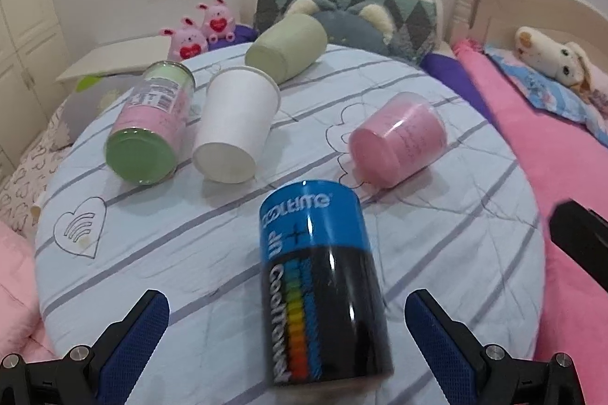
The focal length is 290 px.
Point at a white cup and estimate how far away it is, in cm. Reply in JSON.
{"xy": [235, 127], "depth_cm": 20.8}
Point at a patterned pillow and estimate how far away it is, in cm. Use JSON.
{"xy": [345, 2], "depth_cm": 78.5}
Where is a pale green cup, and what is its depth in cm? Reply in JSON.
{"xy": [286, 46], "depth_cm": 30.3}
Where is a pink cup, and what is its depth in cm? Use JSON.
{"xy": [398, 146], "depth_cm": 19.7}
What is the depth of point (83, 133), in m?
0.298
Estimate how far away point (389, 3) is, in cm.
76.0
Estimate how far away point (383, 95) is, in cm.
32.5
